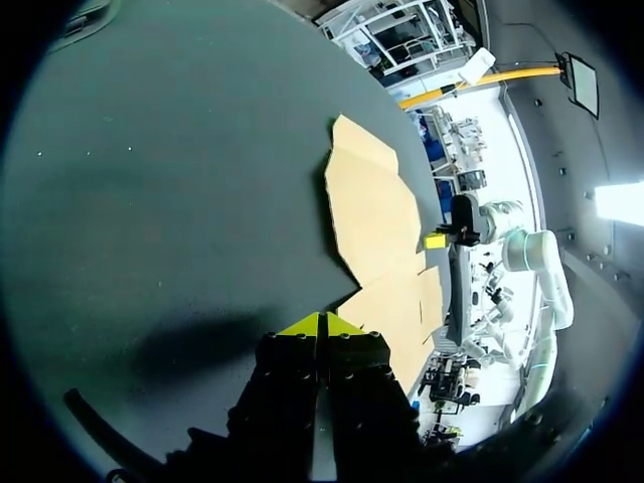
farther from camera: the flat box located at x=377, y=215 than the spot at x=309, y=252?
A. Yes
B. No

A

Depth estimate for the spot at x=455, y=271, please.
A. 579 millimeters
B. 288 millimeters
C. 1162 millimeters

C

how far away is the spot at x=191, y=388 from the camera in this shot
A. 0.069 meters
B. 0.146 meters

A

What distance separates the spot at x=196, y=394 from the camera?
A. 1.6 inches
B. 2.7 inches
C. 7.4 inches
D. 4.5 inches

B

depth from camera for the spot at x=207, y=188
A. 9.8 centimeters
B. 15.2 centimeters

A

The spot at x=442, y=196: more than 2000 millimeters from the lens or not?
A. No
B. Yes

B

